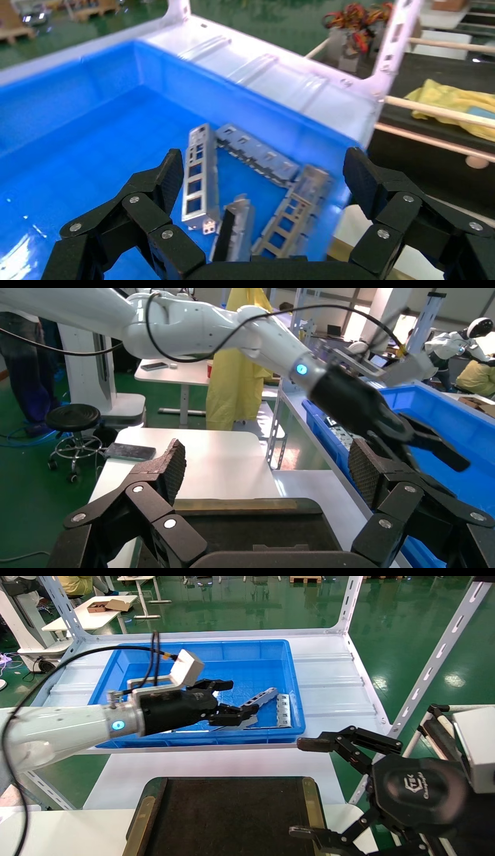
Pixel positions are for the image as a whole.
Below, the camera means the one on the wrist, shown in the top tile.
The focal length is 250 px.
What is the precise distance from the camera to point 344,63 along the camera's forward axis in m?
1.200

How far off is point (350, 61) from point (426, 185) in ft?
2.133

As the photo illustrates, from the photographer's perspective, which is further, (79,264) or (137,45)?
(137,45)

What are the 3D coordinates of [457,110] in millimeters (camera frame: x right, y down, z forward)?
(715, -112, 860)

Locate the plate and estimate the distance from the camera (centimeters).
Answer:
(257, 153), 31.0 centimeters

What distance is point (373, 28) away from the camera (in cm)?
123.3

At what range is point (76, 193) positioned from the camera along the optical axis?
0.266 m

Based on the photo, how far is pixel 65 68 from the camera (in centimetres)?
30.7

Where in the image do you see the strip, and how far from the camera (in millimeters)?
[232, 234], 229 millimeters

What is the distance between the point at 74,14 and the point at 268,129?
4890mm

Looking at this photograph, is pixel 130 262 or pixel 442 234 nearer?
pixel 442 234

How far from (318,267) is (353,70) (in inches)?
50.37

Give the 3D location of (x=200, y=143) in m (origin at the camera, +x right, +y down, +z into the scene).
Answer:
(-0.054, 0.000, 0.287)

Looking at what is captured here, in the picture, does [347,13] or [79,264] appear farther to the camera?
[347,13]

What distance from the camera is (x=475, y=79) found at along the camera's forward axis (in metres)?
1.063

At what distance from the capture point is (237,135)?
0.329m

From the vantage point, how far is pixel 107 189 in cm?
27.3

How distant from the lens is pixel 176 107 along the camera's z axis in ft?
1.235

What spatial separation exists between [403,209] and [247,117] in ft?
0.794
